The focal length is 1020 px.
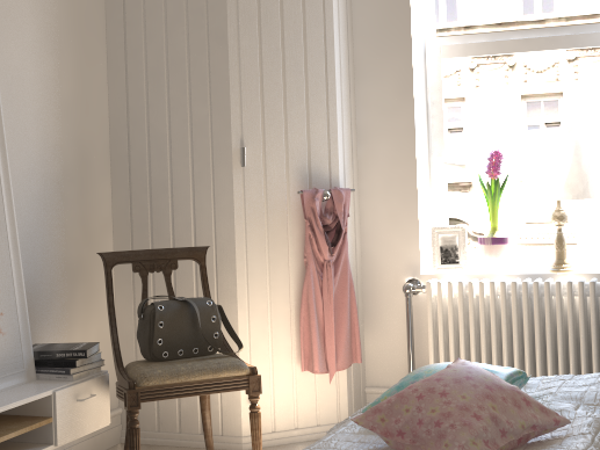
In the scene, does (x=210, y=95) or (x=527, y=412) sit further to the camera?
(x=210, y=95)

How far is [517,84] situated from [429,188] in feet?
2.15

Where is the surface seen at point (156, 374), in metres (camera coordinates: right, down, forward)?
(-0.53, 0.54, 3.77)

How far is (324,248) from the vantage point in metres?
4.54

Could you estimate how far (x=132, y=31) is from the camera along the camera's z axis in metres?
4.58

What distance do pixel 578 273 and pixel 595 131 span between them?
0.68m

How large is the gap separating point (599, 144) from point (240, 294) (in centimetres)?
181

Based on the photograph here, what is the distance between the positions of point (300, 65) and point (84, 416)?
1.79 m

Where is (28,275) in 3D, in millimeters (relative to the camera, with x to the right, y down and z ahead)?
(-1074, 198, 4063)

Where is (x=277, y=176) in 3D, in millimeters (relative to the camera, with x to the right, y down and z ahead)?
(-98, -214, 4521)

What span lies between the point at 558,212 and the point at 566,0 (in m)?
1.02

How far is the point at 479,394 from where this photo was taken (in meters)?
2.38

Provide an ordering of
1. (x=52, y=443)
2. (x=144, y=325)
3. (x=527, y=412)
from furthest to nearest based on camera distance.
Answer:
(x=144, y=325) > (x=52, y=443) > (x=527, y=412)

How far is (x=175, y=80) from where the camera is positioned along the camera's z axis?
4.51 m

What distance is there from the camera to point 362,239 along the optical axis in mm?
4920

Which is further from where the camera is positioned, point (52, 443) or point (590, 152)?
point (590, 152)

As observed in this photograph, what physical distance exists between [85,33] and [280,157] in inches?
40.0

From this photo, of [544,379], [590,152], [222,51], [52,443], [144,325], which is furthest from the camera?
[590,152]

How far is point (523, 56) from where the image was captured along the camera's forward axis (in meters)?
4.86

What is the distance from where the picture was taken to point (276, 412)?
14.9 feet

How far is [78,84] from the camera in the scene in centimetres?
441

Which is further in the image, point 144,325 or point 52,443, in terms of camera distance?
point 144,325

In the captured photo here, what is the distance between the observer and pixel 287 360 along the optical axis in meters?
4.56
